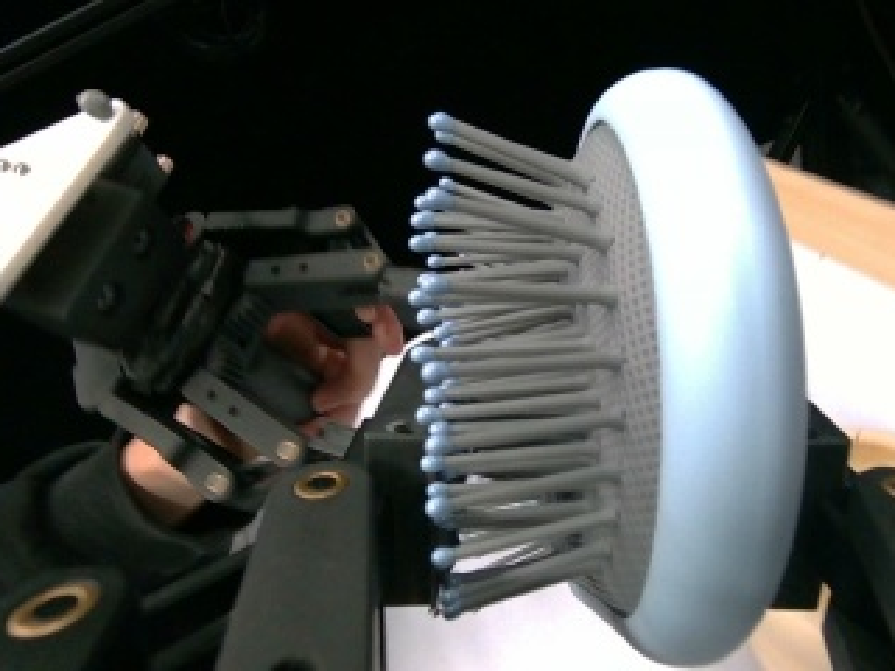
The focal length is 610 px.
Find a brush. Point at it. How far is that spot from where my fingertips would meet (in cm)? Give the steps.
Where the fingertips would meet: pixel (564, 370), depth ≈ 11.2 cm
Brush: pixel (611, 359), depth ≈ 7.2 cm
Forward = object depth - fingertip depth = 7.2 - 11.2 = -4.0 cm
Right of the fingertips ≈ 0.2 cm
Down from the fingertips ≈ -0.4 cm
Straight-line distance = √(forward² + right² + down²) = √((-4.0)² + 0.2² + (-0.4)²) = 4.0 cm
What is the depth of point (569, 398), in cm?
7.6
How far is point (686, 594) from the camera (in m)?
0.063
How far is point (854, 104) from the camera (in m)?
1.311
